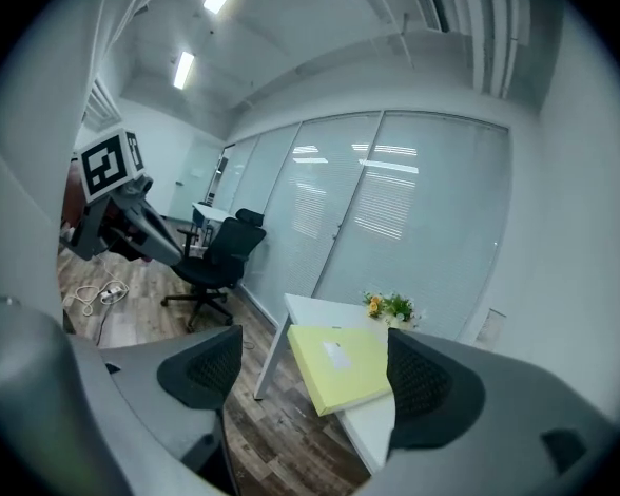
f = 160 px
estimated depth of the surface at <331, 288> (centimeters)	128
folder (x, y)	<343, 368>
